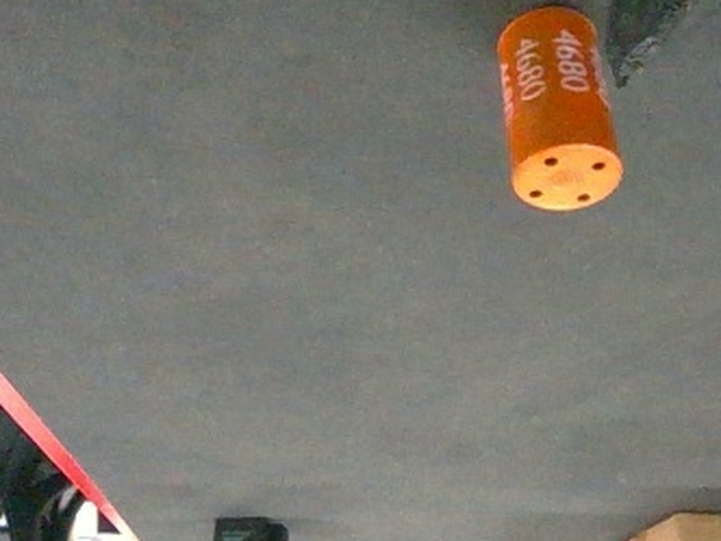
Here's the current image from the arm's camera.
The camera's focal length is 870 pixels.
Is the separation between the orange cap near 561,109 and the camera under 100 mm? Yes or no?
no
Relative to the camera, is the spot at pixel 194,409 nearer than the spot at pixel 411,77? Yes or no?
no
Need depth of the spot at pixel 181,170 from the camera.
The camera is 506 mm from the spot at pixel 181,170.
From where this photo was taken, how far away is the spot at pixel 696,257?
582 mm, roughly.
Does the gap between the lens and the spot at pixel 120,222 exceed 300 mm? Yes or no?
yes
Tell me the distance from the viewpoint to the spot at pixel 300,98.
Maybe 446 mm.
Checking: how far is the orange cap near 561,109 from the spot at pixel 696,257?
The distance is about 275 mm.
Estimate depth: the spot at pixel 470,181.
Roughly 507 mm from the viewpoint.
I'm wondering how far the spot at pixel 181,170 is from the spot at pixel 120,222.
Straight line: 78 mm.
